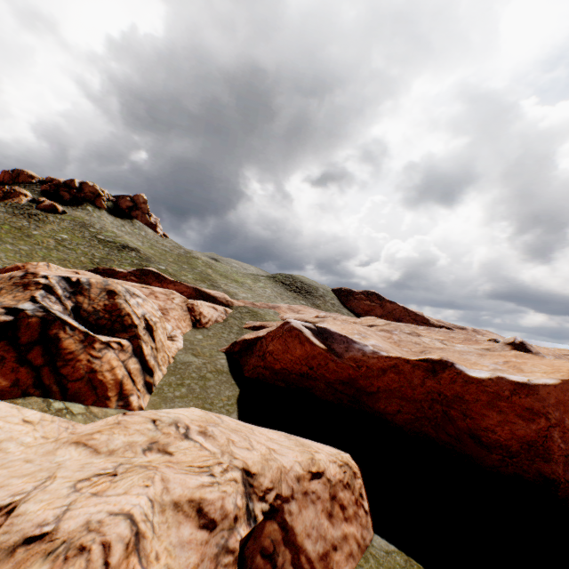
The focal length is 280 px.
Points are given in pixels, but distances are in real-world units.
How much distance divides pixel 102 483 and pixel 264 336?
16600 millimetres

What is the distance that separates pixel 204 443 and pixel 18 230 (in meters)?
44.9

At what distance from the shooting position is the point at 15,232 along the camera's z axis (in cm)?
3769

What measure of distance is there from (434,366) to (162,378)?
1861 cm

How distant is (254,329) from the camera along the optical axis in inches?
1296

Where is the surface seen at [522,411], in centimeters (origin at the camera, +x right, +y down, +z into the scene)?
(1437, 765, 1719)

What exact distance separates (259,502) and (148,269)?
3191 cm

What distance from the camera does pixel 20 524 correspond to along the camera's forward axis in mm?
6586

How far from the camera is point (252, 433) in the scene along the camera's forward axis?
1416 cm

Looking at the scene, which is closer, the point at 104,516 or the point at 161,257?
the point at 104,516

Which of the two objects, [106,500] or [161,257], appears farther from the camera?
[161,257]

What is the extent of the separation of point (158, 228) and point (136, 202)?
7.60 meters

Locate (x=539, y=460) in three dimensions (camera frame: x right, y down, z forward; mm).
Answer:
(15962, 11059, 17828)

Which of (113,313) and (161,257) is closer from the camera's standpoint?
(113,313)

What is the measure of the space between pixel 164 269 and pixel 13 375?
114 ft

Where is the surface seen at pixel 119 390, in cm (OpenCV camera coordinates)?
(-902, 581, 1555)

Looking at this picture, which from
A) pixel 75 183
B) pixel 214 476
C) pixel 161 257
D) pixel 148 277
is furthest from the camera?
pixel 75 183

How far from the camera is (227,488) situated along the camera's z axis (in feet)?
30.2

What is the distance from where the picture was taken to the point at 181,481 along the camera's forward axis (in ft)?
28.9

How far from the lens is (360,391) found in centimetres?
2141

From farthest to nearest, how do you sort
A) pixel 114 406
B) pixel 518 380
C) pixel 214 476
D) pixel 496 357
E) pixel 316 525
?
pixel 496 357 → pixel 518 380 → pixel 114 406 → pixel 316 525 → pixel 214 476

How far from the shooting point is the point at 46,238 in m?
40.0

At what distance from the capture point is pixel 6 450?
9.22 metres
